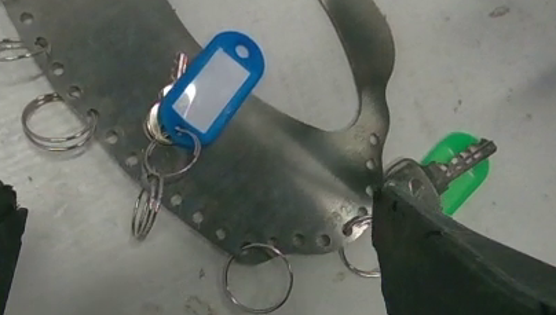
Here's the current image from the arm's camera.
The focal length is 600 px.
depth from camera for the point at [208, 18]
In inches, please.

~8.3 inches

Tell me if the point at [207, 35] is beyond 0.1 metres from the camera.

Yes

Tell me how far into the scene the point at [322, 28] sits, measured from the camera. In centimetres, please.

~22.8 centimetres

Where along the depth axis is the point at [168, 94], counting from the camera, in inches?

~7.8 inches

